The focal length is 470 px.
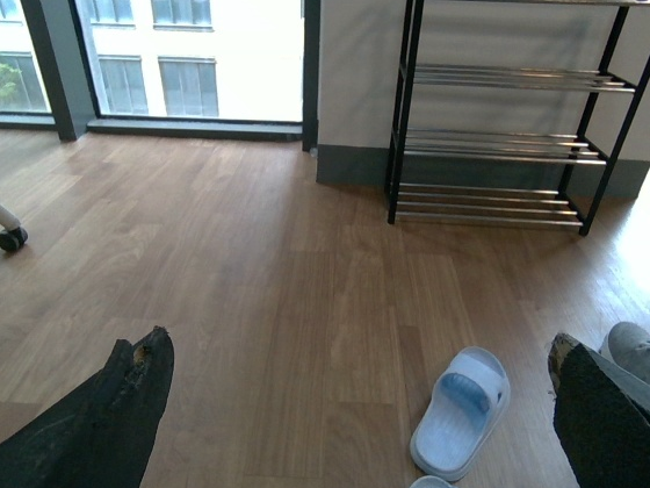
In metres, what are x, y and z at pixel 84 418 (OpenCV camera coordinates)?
(-0.037, 0.027, 0.069)

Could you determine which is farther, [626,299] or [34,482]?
[626,299]

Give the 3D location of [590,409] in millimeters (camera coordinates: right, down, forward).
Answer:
(48, 30, 84)

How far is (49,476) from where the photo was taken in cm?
6.0

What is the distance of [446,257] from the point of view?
3.296 feet

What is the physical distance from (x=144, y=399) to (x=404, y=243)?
0.99 m

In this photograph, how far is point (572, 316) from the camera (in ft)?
2.81

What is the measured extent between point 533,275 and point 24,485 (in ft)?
3.32

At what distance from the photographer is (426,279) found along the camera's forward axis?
0.94 meters

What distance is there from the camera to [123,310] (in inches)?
32.97

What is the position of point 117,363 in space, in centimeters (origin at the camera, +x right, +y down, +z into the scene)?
(-3.7, 2.1, 8.1)

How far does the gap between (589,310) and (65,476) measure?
970mm

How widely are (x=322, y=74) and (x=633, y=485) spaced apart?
1218 mm

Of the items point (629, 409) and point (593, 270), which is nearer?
point (629, 409)

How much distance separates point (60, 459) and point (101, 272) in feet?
3.17

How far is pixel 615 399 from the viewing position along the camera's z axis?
7.8 centimetres

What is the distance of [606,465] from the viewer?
0.08 meters

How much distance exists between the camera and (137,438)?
3.23 inches

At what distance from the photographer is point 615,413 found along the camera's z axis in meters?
0.08

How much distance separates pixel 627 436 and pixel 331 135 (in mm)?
1239
